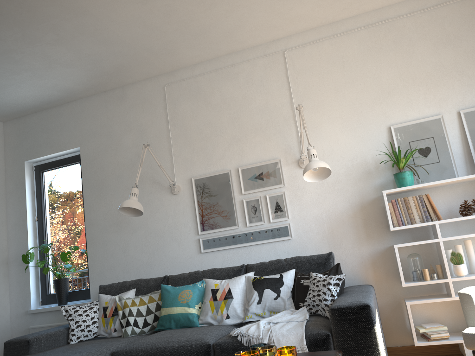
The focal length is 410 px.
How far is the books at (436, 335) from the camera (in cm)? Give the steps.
Edge pixels: (423, 334), (448, 332)
True size ≈ 17.3 cm
Size in pixels = √((448 - 423)² + (334 - 332)²) = 25 px
Depth = focal length · true size / size in pixels = 410 · 17.3 / 25 = 283.7 cm
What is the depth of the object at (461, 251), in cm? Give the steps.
Edge pixels: (459, 244), (466, 273)
True size ≈ 21.7 cm
Size in pixels = √((466 - 459)² + (273 - 244)²) = 30 px
Depth = focal length · true size / size in pixels = 410 · 21.7 / 30 = 296.6 cm
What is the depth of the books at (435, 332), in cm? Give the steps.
Edge pixels: (422, 333), (447, 332)
True size ≈ 18.0 cm
Size in pixels = √((447 - 422)² + (333 - 332)²) = 25 px
Depth = focal length · true size / size in pixels = 410 · 18.0 / 25 = 295.2 cm
